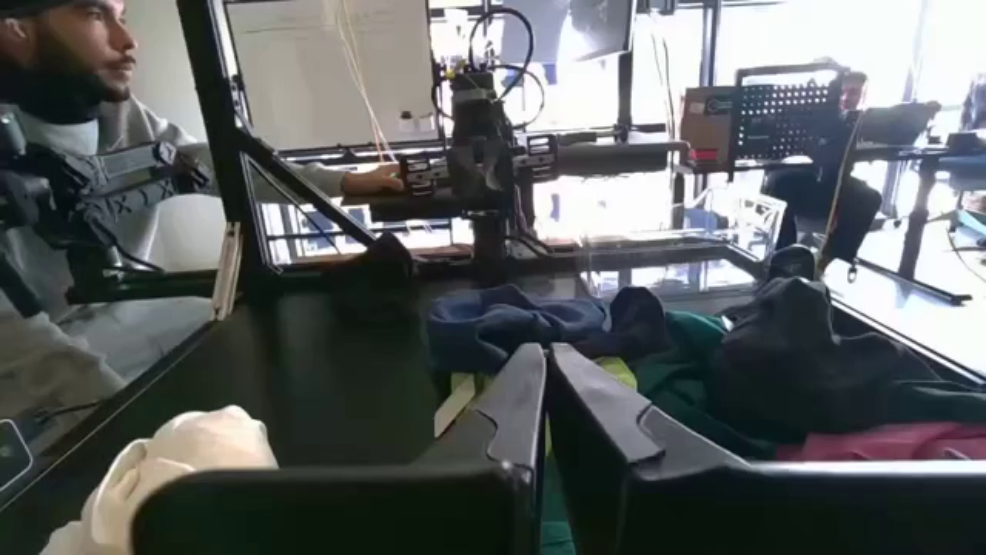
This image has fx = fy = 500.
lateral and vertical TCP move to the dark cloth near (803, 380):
0.18 m right, 0.12 m down
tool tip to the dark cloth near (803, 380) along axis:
0.18 m
